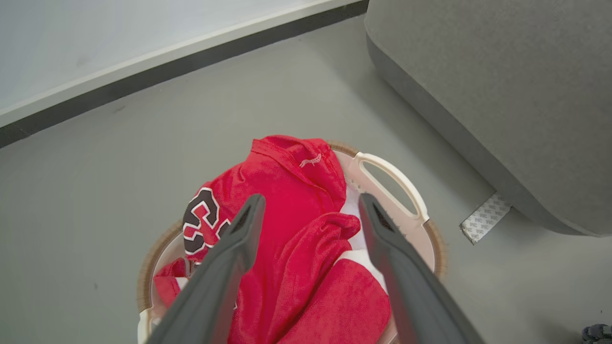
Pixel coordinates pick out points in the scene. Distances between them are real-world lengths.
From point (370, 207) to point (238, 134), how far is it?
45.2 cm

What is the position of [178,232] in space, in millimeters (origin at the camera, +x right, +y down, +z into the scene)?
(-139, 54, 249)

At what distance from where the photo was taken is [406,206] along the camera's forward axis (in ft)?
1.448

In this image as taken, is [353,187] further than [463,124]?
No

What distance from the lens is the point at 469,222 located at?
43.3 centimetres

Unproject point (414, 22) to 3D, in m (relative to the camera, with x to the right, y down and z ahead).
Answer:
(0.176, -0.265, 0.376)

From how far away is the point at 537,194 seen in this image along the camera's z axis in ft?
1.125

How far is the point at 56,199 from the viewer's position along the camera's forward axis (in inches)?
16.32

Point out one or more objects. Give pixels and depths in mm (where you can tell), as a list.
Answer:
- basket (392, 177)
- clothing (287, 190): 305 mm

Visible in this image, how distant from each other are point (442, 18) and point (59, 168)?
73.5cm

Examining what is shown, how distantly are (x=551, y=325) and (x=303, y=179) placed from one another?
1.575ft

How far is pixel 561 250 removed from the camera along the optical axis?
0.417m

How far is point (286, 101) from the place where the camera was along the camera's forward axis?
0.541 m

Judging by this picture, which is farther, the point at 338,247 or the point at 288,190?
the point at 288,190

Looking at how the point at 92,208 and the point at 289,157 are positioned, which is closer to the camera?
the point at 289,157

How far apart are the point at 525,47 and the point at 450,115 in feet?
0.481

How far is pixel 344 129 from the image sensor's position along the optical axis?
51.5 centimetres

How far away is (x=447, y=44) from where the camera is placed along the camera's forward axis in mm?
349
